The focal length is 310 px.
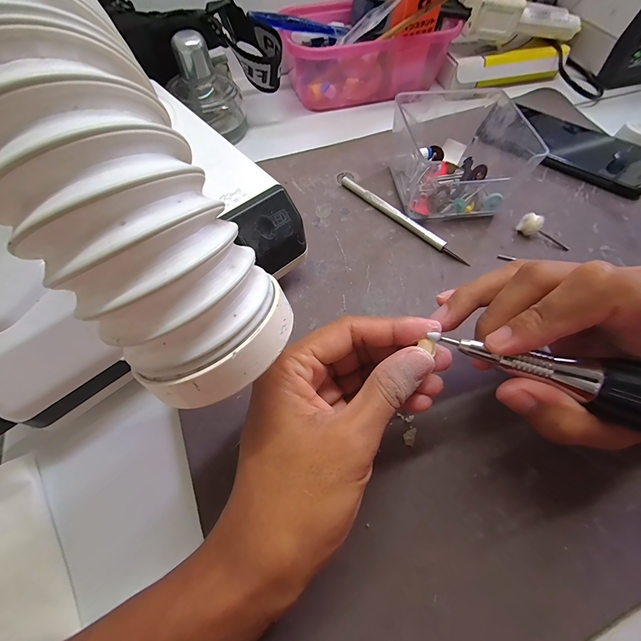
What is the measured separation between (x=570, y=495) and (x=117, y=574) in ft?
0.833

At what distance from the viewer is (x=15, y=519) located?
0.526ft

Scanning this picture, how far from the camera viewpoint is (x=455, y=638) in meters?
0.142

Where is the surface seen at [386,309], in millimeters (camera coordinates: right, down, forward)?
(50, -8, 232)

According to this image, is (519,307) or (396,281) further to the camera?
(396,281)

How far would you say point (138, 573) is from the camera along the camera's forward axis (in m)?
0.173

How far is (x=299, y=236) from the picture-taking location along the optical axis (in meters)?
0.205

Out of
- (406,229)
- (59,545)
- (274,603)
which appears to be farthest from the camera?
(406,229)

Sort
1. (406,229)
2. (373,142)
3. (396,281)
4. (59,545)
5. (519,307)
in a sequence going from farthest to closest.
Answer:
(373,142)
(406,229)
(396,281)
(59,545)
(519,307)

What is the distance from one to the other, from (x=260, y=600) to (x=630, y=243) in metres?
0.366

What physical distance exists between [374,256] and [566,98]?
33.5 cm

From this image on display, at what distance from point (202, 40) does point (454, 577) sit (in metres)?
0.433

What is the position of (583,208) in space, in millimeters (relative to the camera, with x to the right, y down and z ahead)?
(244, -104, 285)

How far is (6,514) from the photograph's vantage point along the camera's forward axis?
0.531ft

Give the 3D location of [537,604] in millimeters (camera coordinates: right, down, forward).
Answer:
(105, 137, 148)

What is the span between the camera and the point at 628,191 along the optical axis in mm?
287

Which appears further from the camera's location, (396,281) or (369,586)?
(396,281)

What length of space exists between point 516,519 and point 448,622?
62mm

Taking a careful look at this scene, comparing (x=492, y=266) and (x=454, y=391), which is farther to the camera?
(x=492, y=266)

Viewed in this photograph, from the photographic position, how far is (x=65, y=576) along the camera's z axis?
0.154 meters

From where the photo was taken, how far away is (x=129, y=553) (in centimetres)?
17.7

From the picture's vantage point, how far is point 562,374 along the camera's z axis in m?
0.130

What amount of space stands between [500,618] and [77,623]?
0.656 ft
